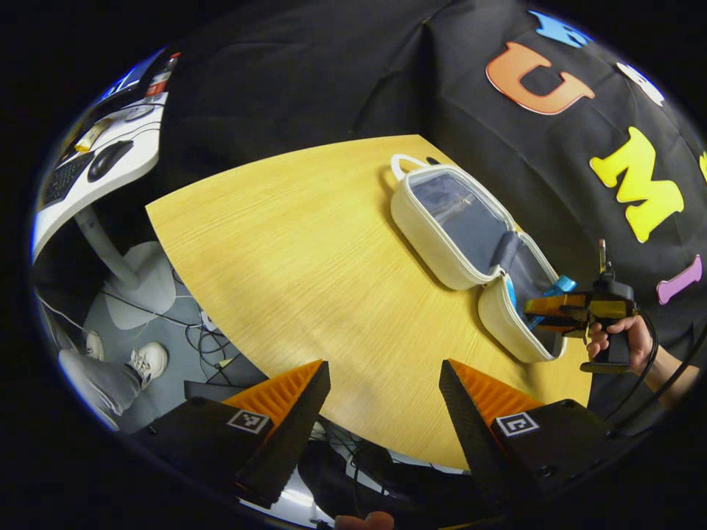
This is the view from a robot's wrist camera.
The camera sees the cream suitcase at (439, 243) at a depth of 0.270m.
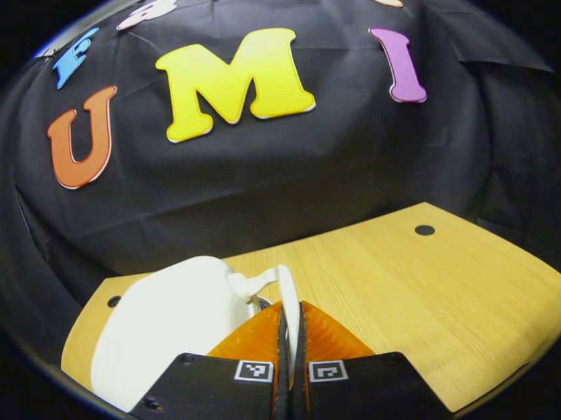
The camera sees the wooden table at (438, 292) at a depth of 0.243m.
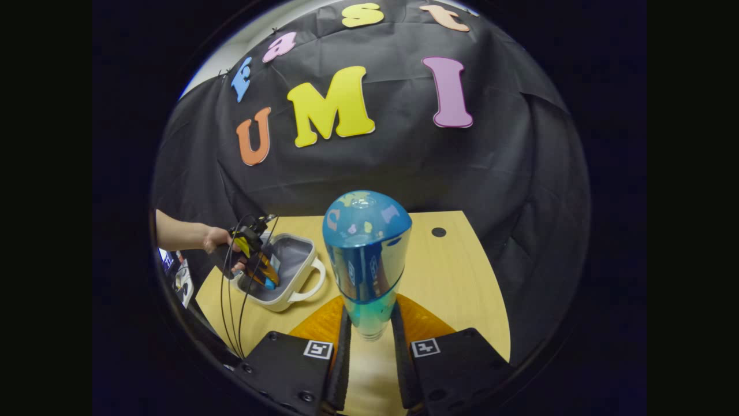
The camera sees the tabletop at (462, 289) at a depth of 0.436m.
